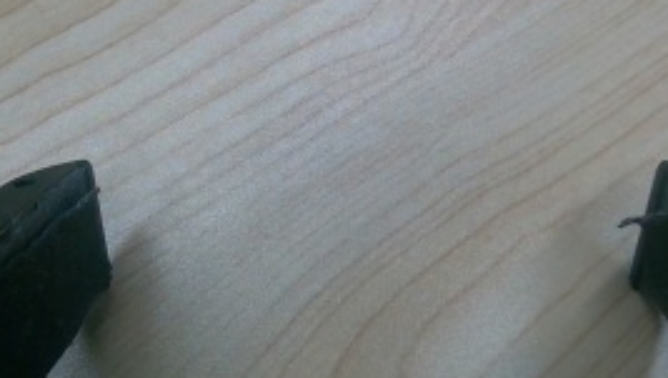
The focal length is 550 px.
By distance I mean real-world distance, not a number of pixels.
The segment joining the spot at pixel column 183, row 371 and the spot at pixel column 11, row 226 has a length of 3.8 centimetres.
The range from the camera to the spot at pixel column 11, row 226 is 6.7 centimetres.
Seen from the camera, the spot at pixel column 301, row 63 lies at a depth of 11.5 centimetres.
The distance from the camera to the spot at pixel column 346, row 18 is 12.0 centimetres.
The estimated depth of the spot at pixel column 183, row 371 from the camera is 9.1 centimetres.
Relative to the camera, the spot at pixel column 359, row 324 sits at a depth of 9.4 centimetres.
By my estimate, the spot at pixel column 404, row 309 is 9.5 centimetres from the camera.
